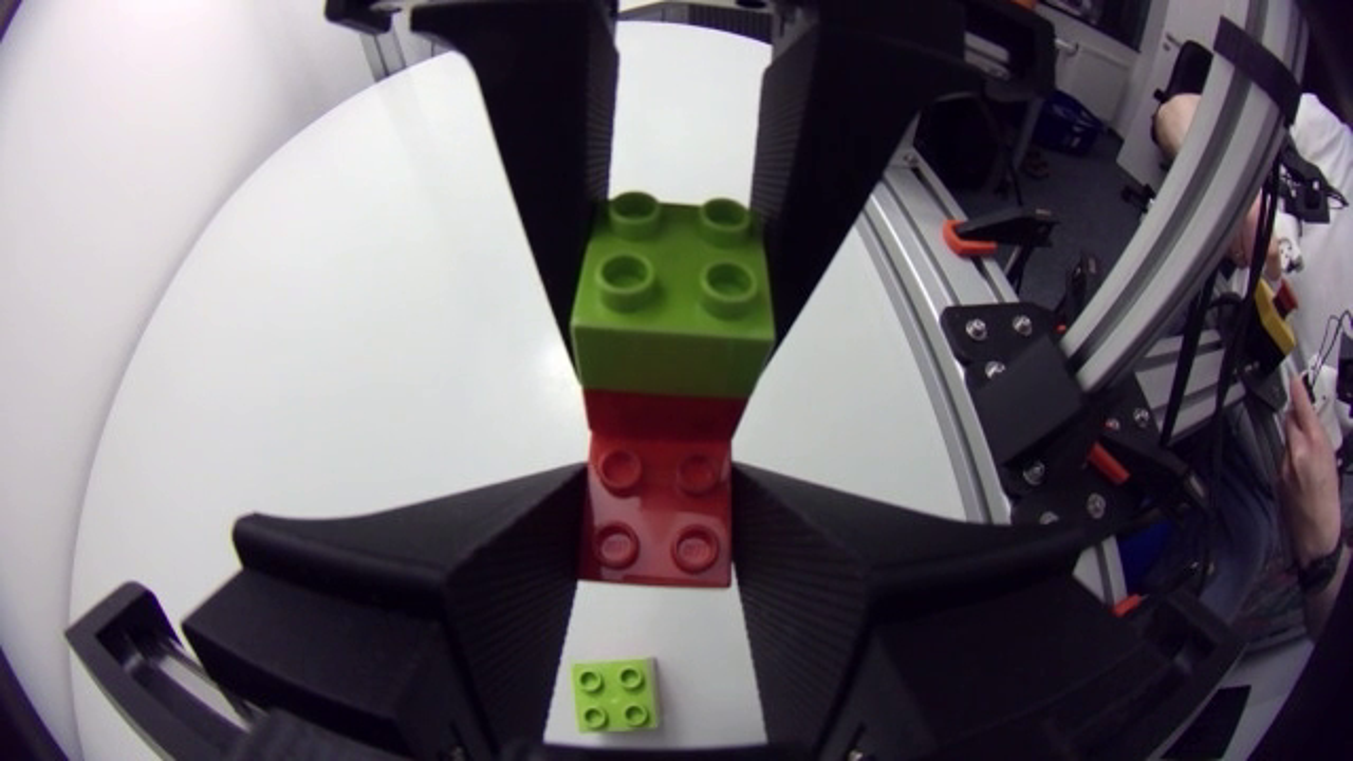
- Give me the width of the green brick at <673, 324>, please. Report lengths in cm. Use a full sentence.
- The real-world width of the green brick at <673, 324> is close to 3.0 centimetres.
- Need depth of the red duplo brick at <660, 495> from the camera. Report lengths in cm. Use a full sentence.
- The depth of the red duplo brick at <660, 495> is 9.9 centimetres.
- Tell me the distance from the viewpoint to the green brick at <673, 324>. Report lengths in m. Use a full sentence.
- Seen from the camera, the green brick at <673, 324> lies at a depth of 0.072 metres.
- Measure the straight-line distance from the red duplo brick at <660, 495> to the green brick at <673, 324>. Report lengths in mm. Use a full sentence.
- The 3D distance between the red duplo brick at <660, 495> and the green brick at <673, 324> comes to 45 millimetres.
